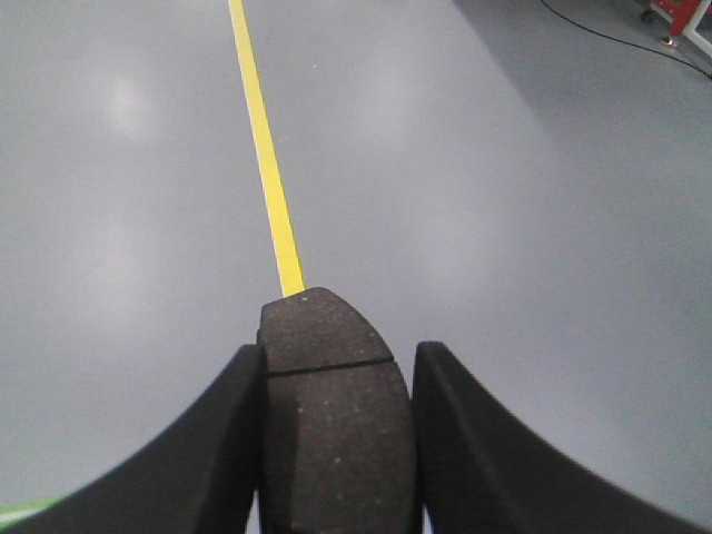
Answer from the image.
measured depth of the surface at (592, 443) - 4 ft
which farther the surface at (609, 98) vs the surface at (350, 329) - the surface at (609, 98)
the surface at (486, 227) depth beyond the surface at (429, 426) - 5 ft
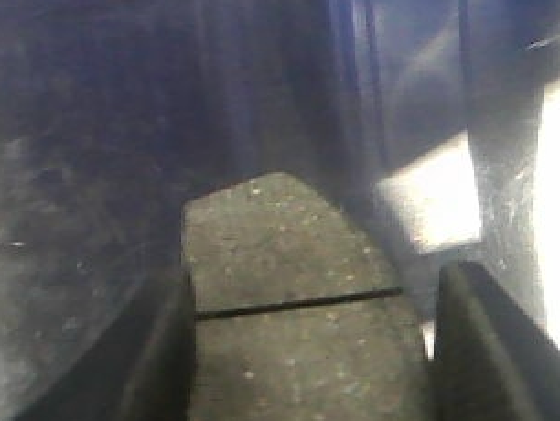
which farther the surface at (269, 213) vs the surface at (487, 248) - the surface at (487, 248)
